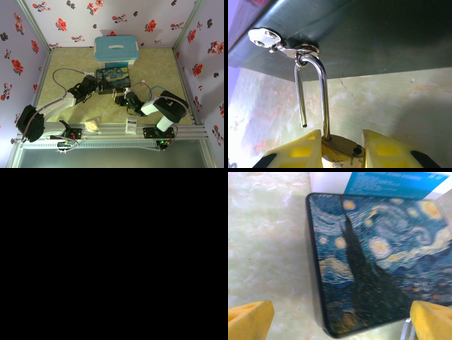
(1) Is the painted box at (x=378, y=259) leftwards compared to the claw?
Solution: no
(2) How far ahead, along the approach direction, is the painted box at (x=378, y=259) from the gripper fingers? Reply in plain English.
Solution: 8.2 cm forward.
